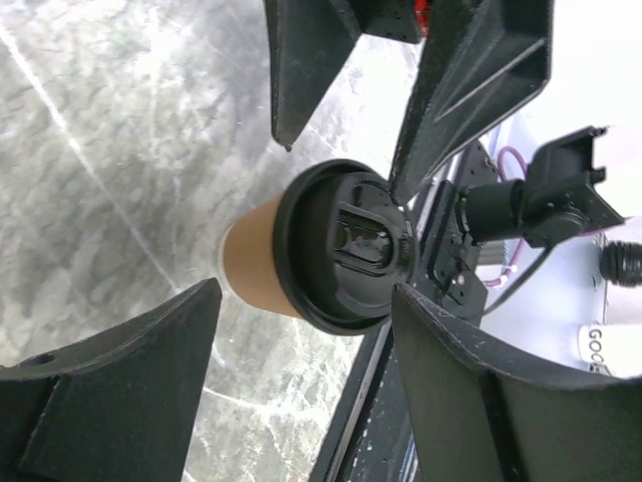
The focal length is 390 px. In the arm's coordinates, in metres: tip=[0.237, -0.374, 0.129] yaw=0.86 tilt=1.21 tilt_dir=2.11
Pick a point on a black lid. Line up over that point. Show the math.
Black lid: pixel (348, 248)
Where the gripper would land: (187, 301)
Gap right in the picture ≈ 0.030 m
Gap up in the picture ≈ 0.022 m
Picture right, in the arm's axes = (cos(yaw), sin(yaw)) = (cos(0.86), sin(0.86)) = (0.652, 0.758)
Picture up, in the arm's axes = (-sin(yaw), cos(yaw)) = (-0.758, 0.652)
Move = gap right × picture right + gap up × picture up = 0.030 × (0.652, 0.758) + 0.022 × (-0.758, 0.652) = (0.003, 0.037) m
Goal = tip + move = (0.237, -0.374) + (0.003, 0.037) = (0.240, -0.337) m
Length of the move = √(0.003² + 0.037²) = 0.037 m
Lined up already (within 0.02 m)? 0.037 ≥ 0.02, so no
